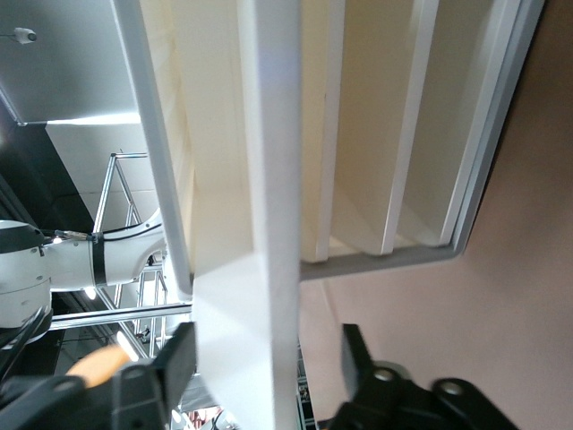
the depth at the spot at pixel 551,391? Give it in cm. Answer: 27.1 cm
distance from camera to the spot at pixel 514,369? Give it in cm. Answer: 30.5 cm
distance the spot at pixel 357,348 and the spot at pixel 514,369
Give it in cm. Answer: 25.8 cm
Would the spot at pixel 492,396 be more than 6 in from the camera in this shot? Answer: yes
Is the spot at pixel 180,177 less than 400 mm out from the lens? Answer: yes
